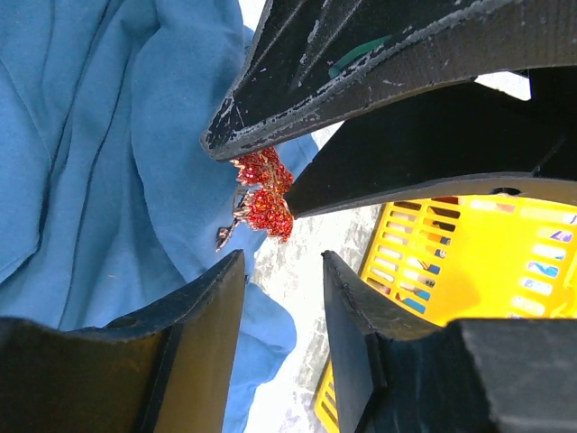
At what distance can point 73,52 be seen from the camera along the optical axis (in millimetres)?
225

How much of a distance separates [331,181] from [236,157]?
1.70 inches

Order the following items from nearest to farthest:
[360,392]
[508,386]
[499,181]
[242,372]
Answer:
[508,386], [360,392], [499,181], [242,372]

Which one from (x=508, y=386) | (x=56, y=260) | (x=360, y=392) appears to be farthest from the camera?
(x=56, y=260)

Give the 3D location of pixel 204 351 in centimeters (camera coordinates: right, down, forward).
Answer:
(-2.2, 3.3, 8.5)

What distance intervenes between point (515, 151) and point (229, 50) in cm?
13.7

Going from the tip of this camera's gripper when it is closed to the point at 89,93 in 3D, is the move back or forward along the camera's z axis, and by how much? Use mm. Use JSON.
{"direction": "forward", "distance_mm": 84}

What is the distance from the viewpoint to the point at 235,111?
0.108 metres

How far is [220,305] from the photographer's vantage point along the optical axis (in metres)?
0.100

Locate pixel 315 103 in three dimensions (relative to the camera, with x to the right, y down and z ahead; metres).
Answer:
(0.005, -0.027, 0.087)

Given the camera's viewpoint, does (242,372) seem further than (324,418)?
No

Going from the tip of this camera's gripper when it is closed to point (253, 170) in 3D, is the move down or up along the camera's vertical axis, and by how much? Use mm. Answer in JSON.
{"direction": "up", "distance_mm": 34}

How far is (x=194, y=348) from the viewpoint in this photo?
77mm

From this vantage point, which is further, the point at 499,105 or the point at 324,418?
the point at 324,418

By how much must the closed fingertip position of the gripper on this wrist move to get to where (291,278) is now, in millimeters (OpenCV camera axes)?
(1, 54, 253)

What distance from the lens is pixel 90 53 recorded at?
232 mm

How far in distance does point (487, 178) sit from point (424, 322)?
0.189ft

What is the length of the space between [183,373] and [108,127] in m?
0.227

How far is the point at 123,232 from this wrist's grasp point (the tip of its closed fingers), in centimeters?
17.3

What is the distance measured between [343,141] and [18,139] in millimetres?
198

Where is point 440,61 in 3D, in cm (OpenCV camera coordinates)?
(2.9, -3.0, 7.0)

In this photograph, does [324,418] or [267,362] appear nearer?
[267,362]

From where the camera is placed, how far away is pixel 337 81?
0.082 m

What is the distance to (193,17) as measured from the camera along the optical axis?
179 millimetres

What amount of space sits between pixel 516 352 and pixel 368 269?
43.0cm

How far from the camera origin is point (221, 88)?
181 millimetres

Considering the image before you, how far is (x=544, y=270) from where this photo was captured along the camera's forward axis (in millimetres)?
295
